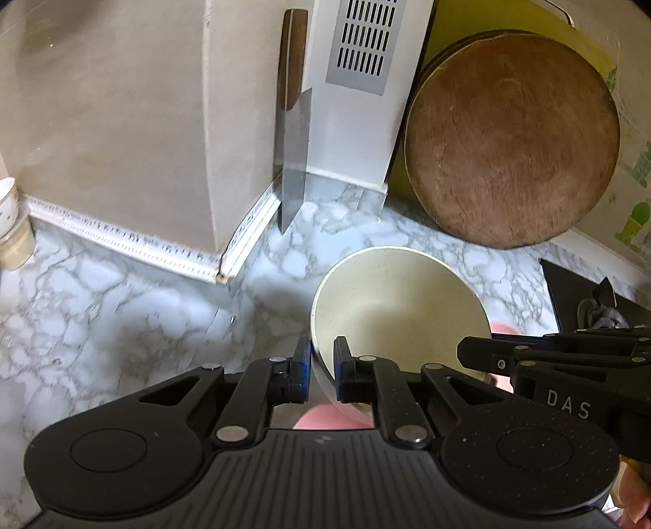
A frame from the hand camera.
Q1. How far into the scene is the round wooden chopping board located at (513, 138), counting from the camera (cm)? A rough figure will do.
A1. 34 cm

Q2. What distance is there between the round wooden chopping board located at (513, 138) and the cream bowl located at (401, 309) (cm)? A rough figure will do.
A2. 33 cm

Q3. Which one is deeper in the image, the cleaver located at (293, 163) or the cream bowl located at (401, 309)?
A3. the cleaver

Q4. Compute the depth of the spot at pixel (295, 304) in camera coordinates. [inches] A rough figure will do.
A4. 14 in

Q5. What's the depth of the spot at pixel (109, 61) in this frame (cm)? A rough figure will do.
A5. 16 cm

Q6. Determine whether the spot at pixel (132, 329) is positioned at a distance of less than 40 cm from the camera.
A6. yes

